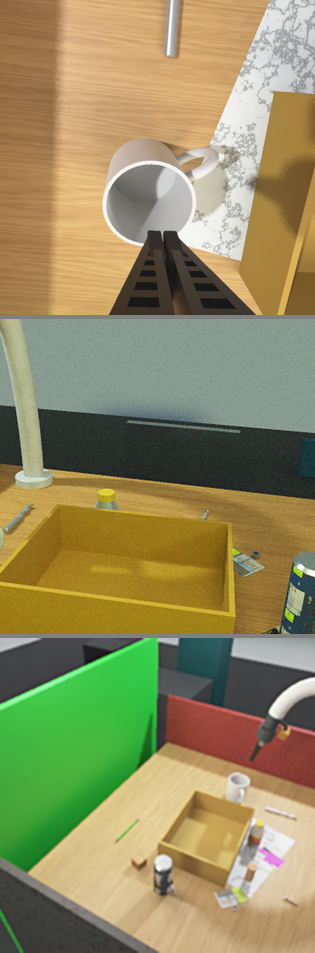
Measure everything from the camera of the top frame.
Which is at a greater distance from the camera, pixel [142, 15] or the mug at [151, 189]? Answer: the mug at [151, 189]
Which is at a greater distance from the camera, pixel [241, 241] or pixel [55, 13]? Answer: pixel [241, 241]
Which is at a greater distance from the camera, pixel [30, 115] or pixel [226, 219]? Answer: pixel [226, 219]
